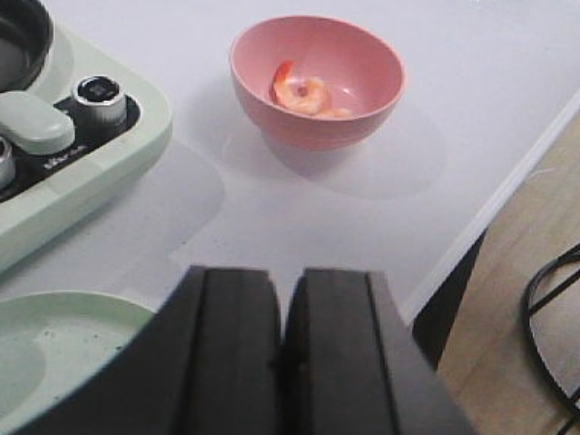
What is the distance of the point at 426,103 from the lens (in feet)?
2.091

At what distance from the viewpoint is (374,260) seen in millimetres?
509

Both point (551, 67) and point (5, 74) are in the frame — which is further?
point (551, 67)

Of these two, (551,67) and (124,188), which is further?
(551,67)

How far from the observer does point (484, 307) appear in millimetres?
1488

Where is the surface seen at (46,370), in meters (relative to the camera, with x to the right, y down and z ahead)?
(-0.132, 0.082, 0.418)

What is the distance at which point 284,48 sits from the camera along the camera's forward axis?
60.4 cm

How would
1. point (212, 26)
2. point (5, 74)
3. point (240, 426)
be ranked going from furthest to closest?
point (212, 26) > point (5, 74) > point (240, 426)

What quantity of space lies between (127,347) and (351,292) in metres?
0.032

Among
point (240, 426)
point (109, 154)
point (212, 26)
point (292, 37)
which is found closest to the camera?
point (240, 426)

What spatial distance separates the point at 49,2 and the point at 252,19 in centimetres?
18.5

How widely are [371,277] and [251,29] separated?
0.491 m

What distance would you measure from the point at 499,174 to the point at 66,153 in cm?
32.7

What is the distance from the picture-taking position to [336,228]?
1.721 feet

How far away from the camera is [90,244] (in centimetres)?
48.5

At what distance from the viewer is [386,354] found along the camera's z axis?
3.64 inches

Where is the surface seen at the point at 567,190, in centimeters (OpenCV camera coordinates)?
(64.6, -6.5, 175.8)

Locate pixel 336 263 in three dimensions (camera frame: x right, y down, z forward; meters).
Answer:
(0.031, 0.030, 0.503)

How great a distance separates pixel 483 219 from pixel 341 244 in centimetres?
11.4

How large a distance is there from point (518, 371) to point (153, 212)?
41.69 inches

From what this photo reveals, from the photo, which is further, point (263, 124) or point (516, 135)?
point (516, 135)

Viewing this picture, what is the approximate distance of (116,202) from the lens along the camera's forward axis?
1.684 feet

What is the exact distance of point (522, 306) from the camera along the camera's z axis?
1.491m
